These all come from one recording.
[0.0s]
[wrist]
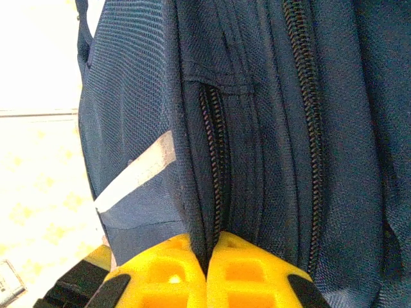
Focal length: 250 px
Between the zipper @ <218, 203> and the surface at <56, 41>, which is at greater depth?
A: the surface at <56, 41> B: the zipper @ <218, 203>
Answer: A: the surface at <56, 41>
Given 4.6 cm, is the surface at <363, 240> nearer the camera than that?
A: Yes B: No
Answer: B: No
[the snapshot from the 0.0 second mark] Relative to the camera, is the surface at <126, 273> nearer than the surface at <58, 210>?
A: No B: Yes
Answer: B: Yes
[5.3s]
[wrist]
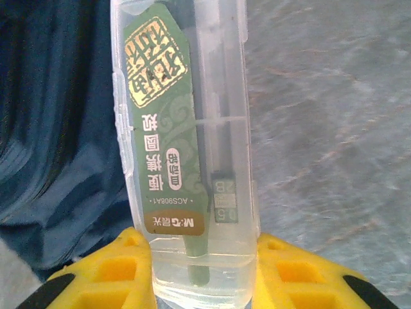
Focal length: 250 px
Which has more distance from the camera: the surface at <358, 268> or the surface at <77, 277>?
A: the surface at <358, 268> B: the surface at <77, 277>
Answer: A: the surface at <358, 268>
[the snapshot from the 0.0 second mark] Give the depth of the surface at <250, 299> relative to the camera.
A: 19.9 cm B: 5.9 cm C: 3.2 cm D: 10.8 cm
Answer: B: 5.9 cm
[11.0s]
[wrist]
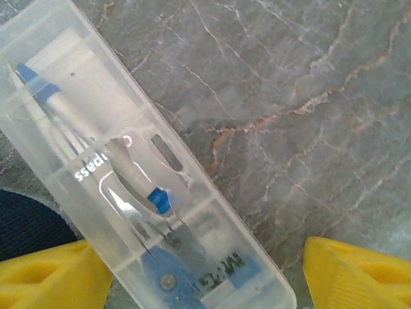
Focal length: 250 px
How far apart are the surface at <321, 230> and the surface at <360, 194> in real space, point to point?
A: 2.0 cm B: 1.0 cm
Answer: A: 2.0 cm
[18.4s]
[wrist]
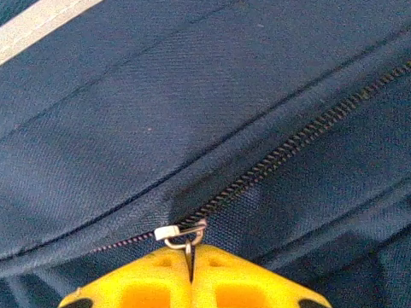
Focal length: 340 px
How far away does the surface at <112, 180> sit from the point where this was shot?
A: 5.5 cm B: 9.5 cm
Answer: B: 9.5 cm
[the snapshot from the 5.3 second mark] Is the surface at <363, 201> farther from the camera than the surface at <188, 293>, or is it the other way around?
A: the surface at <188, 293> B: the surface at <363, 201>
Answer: B: the surface at <363, 201>
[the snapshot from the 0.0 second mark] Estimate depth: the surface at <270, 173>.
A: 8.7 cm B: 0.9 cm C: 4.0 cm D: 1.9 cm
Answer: A: 8.7 cm
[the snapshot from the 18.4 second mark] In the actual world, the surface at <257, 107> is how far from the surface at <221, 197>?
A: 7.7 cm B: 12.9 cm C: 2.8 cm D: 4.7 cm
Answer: C: 2.8 cm
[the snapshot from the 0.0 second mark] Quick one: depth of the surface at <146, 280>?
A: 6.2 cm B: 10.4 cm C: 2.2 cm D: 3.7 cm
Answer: A: 6.2 cm
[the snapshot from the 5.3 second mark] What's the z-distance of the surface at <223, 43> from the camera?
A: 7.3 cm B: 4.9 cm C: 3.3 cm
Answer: A: 7.3 cm
